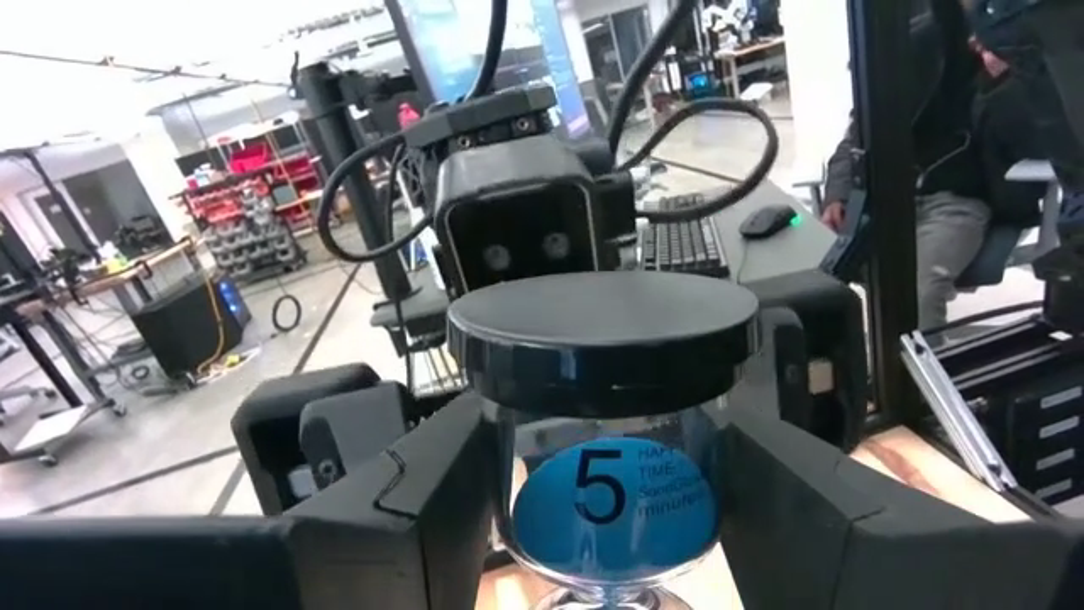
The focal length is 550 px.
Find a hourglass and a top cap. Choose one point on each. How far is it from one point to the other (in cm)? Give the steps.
Hourglass: pixel (603, 399), depth ≈ 7.5 cm
Top cap: pixel (603, 322), depth ≈ 8.1 cm
Offset across the image ≈ 1.0 cm
Depth offset = 8.1 − 7.5 = 0.6 cm
Total distance = √(offset across the image² + depth offset²) = √(1.0² + 0.6²) = 1.2 cm
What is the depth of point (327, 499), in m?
0.062
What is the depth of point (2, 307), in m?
2.935
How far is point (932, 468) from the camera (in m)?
0.513
